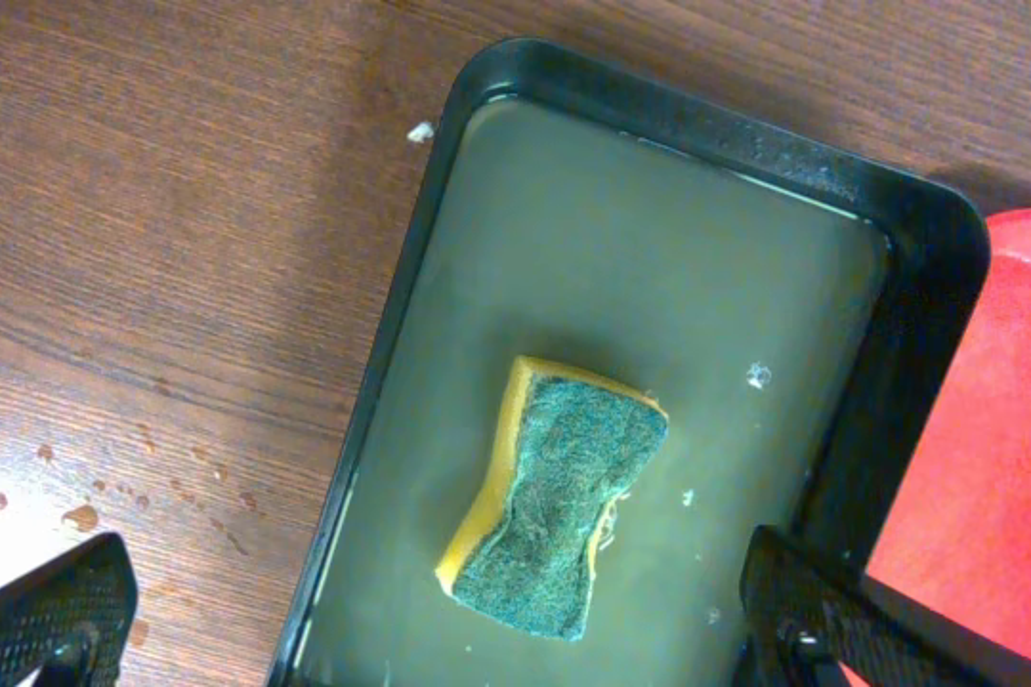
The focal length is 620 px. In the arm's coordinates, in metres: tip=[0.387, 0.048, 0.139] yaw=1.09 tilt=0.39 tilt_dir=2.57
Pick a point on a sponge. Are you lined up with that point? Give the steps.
Sponge: at (583, 426)
Where the gripper would land: (426, 405)
Offset right in the picture ≈ 0.055 m
Offset up in the picture ≈ -0.003 m
Picture right, in the arm's axes = (cos(yaw), sin(yaw)) = (cos(1.09), sin(1.09)) = (0.462, 0.887)
Picture up, in the arm's axes = (-sin(yaw), cos(yaw)) = (-0.887, 0.462)
Move = offset right × picture right + offset up × picture up = 0.055 × (0.462, 0.887) + (-0.003) × (-0.887, 0.462) = (0.028, 0.047) m
Goal = tip + move = (0.387, 0.048) + (0.028, 0.047) = (0.415, 0.095) m
Length of the move = √(0.028² + 0.047²) = 0.055 m
Lined up (within 0.02 m)? 0.055 ≥ 0.02, so no
